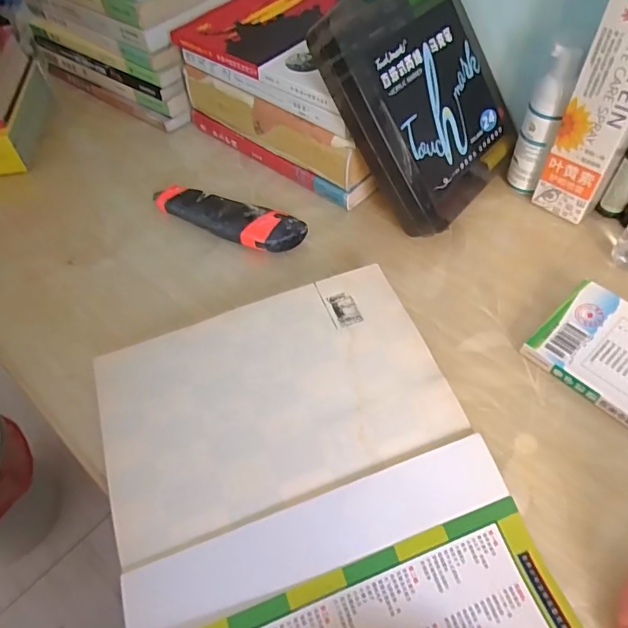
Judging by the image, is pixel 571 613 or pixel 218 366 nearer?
pixel 571 613

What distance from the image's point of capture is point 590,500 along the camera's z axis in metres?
0.282

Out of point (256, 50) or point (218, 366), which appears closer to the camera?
point (218, 366)

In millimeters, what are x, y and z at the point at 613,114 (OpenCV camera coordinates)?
(206, -137, 338)

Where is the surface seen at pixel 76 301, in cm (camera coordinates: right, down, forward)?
(-18.7, -1.0, 38.5)

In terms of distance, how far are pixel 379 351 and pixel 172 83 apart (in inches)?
14.00

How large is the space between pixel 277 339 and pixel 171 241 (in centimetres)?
15.9

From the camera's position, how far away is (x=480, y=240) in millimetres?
408

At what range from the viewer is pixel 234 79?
43.8 centimetres

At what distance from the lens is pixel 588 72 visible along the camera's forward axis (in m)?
0.333

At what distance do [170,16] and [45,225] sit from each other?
23.1 cm

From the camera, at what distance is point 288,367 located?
0.312m

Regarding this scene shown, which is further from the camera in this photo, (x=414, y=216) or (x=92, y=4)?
(x=92, y=4)

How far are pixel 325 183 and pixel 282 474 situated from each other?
0.258 meters

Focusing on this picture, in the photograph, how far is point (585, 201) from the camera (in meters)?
0.392

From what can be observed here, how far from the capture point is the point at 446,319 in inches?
14.22

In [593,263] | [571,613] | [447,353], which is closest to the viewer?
[571,613]

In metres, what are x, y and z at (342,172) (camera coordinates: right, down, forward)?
(0.023, -0.117, 0.406)

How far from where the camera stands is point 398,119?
36.0cm

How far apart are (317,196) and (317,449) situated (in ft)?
0.819

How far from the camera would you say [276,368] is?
12.29 inches

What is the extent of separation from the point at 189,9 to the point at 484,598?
54.4cm

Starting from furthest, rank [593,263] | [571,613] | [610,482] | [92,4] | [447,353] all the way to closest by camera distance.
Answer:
[92,4] → [593,263] → [447,353] → [610,482] → [571,613]
